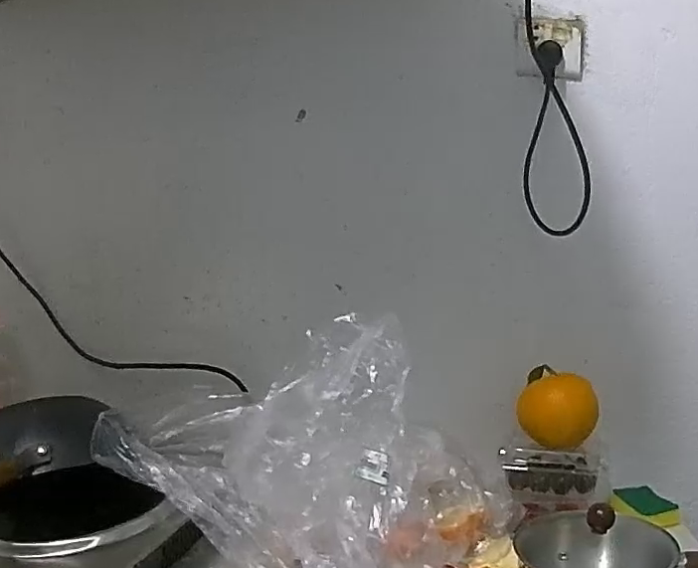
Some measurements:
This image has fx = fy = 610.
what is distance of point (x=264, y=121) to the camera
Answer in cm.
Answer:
83.6 cm
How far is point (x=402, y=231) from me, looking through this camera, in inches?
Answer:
31.6 in
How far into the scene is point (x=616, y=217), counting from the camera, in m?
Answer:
0.749 m
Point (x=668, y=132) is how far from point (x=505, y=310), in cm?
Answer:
33.5 cm
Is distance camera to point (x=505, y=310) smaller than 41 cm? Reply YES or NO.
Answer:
NO
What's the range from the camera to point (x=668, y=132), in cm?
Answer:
73.3 cm
